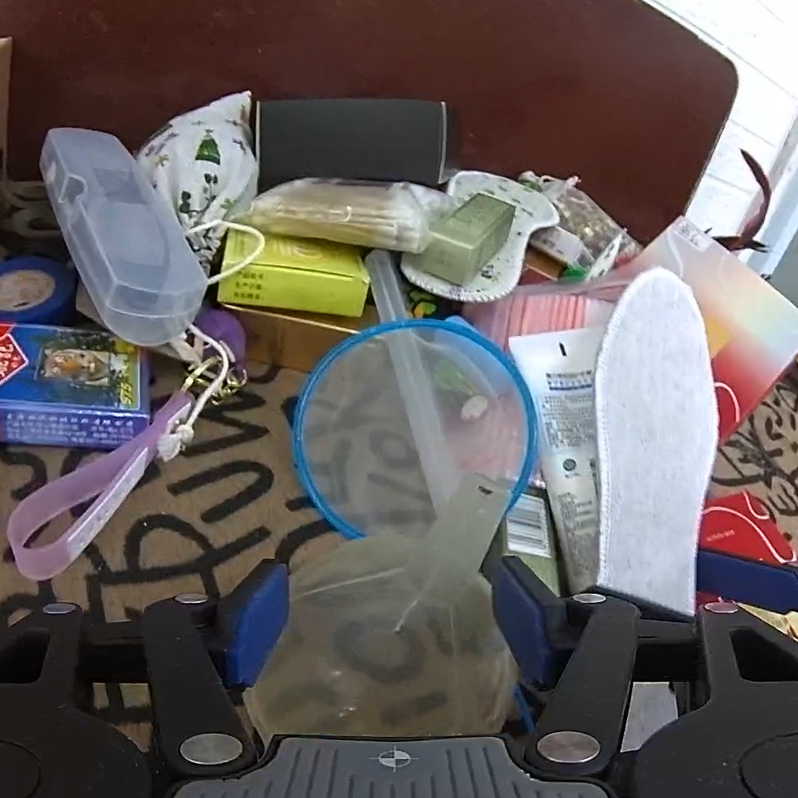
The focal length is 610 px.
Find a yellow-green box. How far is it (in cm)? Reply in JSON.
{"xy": [296, 272], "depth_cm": 25.8}
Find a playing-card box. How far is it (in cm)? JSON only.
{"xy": [41, 383], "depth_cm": 20.9}
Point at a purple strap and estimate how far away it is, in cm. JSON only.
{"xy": [97, 500], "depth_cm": 18.6}
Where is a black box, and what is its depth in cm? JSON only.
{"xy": [349, 138], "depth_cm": 28.7}
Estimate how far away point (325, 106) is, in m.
0.282
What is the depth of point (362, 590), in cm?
20.9
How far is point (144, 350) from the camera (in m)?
0.249
